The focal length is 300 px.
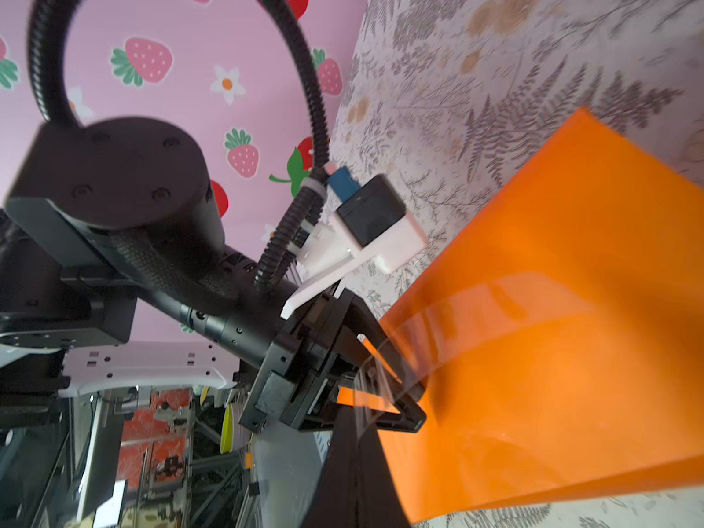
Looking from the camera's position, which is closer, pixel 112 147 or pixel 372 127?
pixel 112 147

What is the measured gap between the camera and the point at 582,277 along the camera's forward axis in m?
0.126

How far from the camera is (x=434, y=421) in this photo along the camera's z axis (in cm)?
19.5

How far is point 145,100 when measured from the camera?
1.754 ft

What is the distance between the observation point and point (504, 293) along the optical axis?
0.521ft

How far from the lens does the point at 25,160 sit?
11.6 centimetres

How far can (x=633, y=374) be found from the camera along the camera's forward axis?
0.361ft

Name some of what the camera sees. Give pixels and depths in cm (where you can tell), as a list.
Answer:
- paper [601, 320]: 11.9 cm
- clear tape strip [487, 320]

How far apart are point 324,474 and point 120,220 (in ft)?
0.367

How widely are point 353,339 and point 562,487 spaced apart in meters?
0.112

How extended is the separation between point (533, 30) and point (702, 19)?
0.112m

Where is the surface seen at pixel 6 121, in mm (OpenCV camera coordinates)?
(-561, -218, 484)

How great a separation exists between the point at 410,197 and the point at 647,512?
30.0 cm

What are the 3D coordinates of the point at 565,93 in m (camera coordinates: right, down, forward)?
(0.159, -0.119, 0.215)

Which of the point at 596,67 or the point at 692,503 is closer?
the point at 692,503

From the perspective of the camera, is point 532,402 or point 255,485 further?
point 255,485

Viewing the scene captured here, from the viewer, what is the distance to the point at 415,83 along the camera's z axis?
37.8 centimetres

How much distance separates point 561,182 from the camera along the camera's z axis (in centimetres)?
13.6
